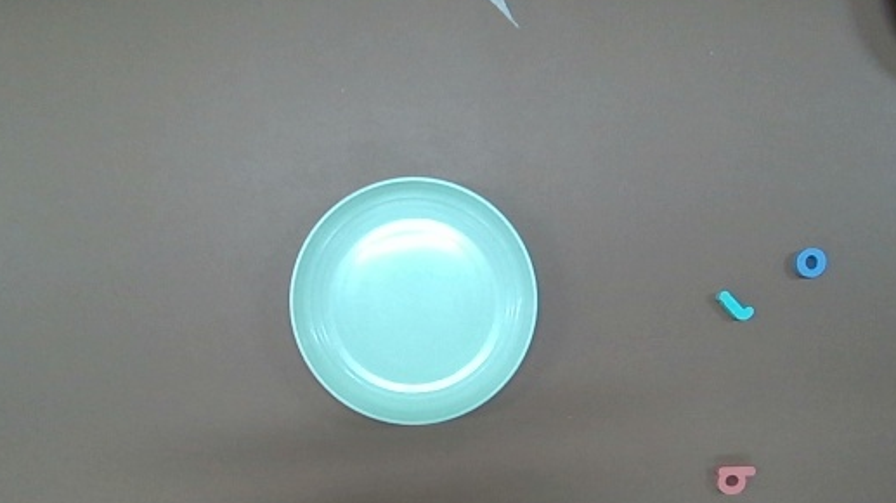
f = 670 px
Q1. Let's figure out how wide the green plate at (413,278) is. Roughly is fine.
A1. Approximately 20 centimetres.

